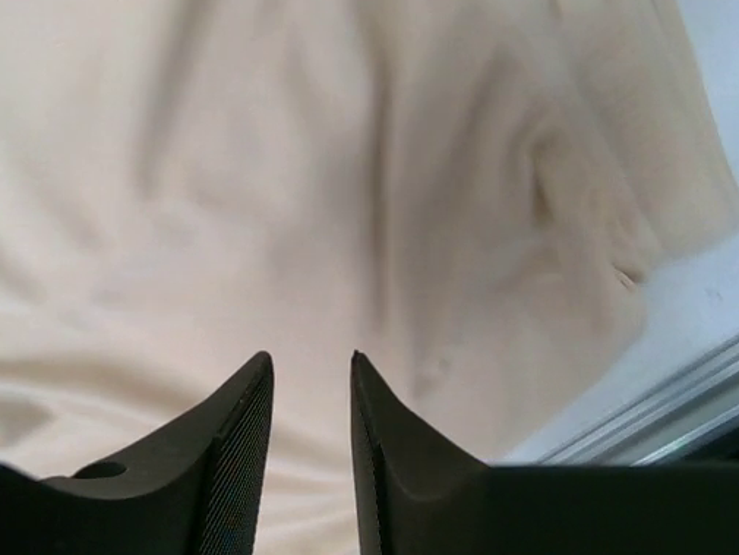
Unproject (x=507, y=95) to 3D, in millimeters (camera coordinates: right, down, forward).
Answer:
(42, -56, 181)

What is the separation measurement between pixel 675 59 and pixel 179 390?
21.7 centimetres

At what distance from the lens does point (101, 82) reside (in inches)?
6.72

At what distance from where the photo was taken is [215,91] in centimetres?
17.5

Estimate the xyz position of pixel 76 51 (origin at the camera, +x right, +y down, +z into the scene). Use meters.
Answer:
(-0.086, -0.067, 0.166)

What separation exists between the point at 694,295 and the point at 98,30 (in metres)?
0.23

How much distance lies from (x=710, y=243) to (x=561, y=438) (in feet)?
0.36

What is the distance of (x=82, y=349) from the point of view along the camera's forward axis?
226mm

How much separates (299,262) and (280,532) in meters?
0.17

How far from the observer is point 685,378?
0.834 ft

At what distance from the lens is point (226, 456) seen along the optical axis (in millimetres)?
86

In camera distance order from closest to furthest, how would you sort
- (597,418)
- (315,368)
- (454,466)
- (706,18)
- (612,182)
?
(454,466), (706,18), (612,182), (315,368), (597,418)

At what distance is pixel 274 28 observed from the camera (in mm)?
167

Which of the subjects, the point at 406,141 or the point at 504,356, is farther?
the point at 504,356

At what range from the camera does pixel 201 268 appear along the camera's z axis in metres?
0.21

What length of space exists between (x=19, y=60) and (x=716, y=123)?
8.54 inches

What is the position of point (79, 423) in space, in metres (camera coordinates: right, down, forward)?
(-0.131, 0.066, 0.248)

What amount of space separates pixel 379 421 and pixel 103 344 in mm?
168

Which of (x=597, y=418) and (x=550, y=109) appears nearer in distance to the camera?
(x=550, y=109)

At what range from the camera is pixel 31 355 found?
0.741ft

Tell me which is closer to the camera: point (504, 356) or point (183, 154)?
point (183, 154)

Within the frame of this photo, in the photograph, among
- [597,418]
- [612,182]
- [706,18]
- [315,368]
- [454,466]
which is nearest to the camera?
[454,466]

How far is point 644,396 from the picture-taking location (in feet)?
0.85
